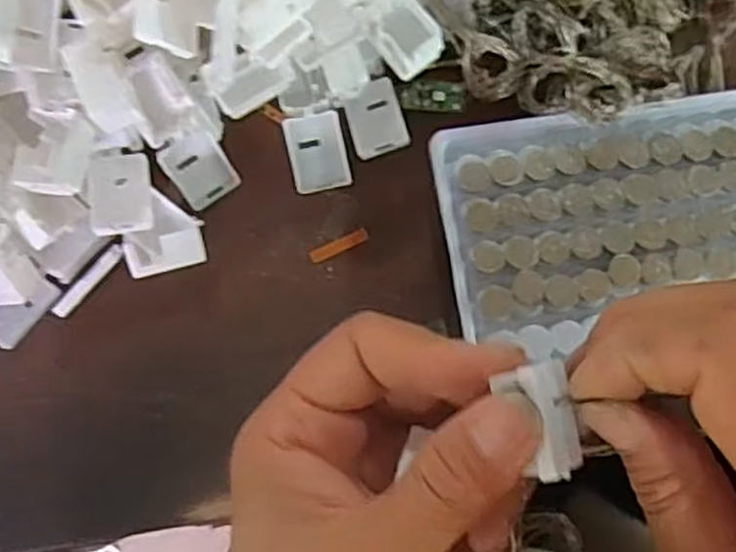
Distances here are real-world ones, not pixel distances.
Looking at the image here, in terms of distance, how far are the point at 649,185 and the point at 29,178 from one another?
8.25 inches

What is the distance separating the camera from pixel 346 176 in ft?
0.924

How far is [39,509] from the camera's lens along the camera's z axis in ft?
0.885

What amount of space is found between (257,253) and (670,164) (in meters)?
0.152

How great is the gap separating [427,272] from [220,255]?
7.5 centimetres

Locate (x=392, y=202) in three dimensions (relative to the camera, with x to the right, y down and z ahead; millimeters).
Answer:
(9, -27, 283)

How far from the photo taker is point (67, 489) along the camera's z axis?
270 mm

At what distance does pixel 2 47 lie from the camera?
226 mm

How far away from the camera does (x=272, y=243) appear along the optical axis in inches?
11.10

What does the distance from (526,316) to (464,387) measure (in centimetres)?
8.5

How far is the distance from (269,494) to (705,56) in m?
0.221

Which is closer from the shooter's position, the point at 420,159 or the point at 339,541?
the point at 339,541

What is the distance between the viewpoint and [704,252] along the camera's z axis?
27.1cm

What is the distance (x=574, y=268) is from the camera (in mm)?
270

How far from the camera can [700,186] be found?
27.7cm

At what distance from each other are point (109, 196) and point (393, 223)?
0.323ft

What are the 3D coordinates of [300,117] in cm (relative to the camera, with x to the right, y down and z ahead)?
(-2.4, -5.7, 27.8)

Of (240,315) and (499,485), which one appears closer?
(499,485)

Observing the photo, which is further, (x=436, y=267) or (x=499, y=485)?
(x=436, y=267)

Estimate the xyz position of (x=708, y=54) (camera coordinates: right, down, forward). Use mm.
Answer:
(127, -82, 285)

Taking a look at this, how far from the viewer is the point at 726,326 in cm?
15.7
